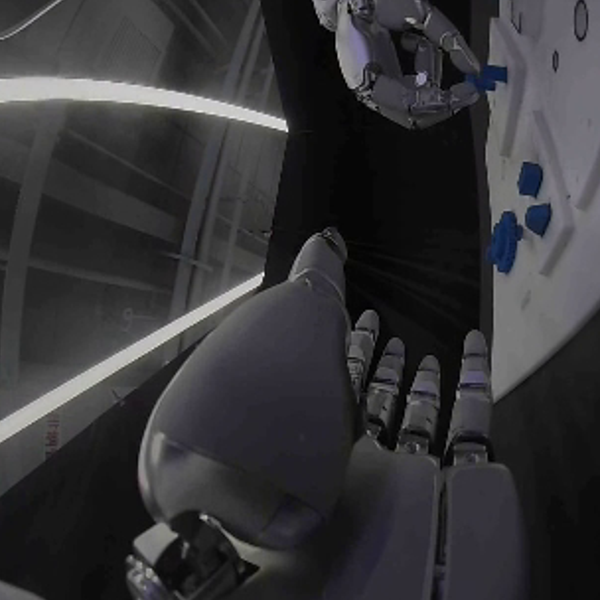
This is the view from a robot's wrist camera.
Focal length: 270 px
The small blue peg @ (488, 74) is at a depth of 0.22 m.
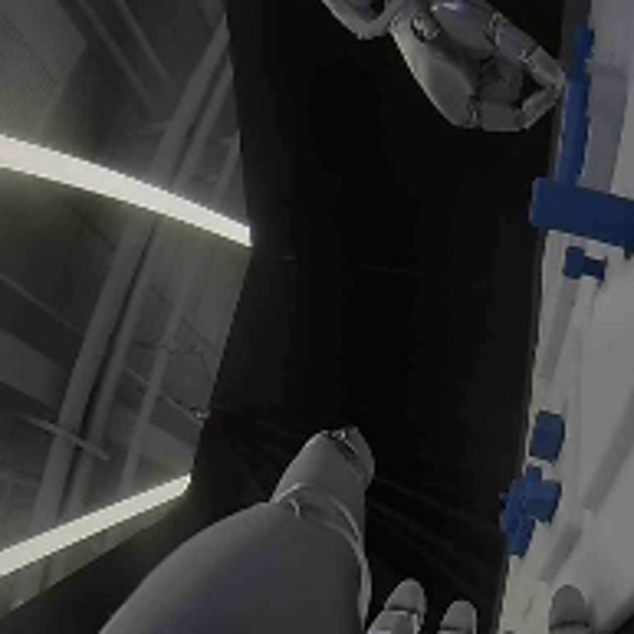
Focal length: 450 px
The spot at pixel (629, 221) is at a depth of 0.13 m.
